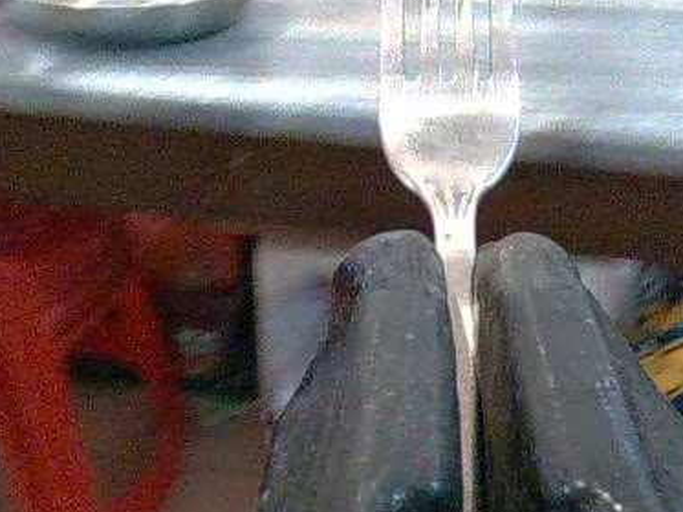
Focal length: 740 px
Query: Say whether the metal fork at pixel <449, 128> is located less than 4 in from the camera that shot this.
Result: nope
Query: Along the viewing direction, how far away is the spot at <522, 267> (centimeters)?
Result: 8.2
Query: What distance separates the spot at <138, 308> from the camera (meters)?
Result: 0.914
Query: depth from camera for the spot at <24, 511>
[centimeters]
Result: 77.9
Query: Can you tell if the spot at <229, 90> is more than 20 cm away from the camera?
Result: yep
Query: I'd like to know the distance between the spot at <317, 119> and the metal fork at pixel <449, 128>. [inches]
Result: 9.5
